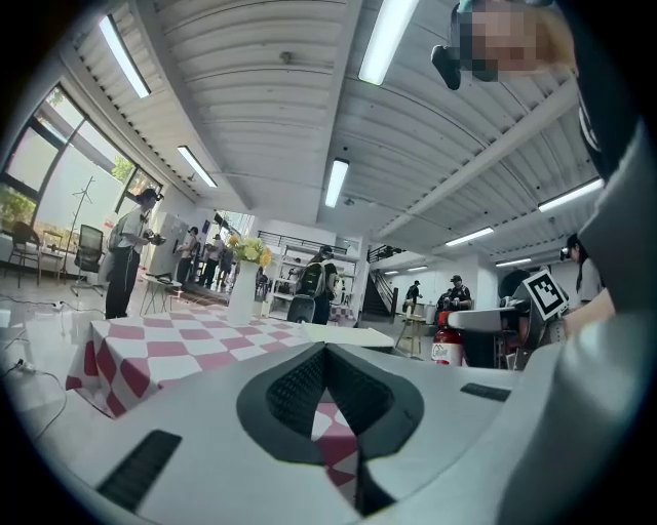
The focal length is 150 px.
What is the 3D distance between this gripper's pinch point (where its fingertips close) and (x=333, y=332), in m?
0.34

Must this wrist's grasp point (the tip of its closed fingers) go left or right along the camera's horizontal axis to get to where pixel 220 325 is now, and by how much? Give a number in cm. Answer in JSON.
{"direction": "left", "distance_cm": 37.3}

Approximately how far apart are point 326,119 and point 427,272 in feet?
16.95

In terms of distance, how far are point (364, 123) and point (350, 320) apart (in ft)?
8.60

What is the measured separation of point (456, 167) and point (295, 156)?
8.131 ft

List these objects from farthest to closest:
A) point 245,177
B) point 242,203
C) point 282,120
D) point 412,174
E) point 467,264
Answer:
1. point 467,264
2. point 242,203
3. point 245,177
4. point 412,174
5. point 282,120

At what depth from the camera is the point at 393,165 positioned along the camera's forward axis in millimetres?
2037

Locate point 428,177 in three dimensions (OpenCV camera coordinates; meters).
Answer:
(1.595, -1.347, 2.060)

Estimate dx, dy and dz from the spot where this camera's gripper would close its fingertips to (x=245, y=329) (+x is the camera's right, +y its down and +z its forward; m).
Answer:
(-0.294, 0.181, 0.362)

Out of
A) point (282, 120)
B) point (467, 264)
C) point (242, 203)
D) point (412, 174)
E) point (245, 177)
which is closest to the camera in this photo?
point (282, 120)

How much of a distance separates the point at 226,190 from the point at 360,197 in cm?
332.4

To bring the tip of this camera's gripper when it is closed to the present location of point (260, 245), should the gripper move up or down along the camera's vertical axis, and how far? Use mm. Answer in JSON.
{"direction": "up", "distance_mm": 116}

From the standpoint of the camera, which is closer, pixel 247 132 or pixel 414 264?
pixel 247 132

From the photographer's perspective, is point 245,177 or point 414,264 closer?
point 245,177

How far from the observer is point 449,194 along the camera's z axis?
2032 millimetres

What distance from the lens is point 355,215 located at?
3.83 metres

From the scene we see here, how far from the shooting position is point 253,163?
242.2 cm

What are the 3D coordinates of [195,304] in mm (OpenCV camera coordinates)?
(-2896, 924, 2695)

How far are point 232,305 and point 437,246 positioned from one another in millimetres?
5485

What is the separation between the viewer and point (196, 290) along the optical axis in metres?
3.35

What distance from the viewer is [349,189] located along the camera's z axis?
9.332 ft

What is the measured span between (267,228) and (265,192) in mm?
1472

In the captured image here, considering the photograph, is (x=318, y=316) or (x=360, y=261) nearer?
(x=318, y=316)

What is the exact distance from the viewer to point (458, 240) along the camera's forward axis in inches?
115.82

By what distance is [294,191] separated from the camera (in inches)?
122.95

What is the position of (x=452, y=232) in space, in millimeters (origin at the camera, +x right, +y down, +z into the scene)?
(3180, -762, 3360)

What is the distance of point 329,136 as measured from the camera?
1562mm
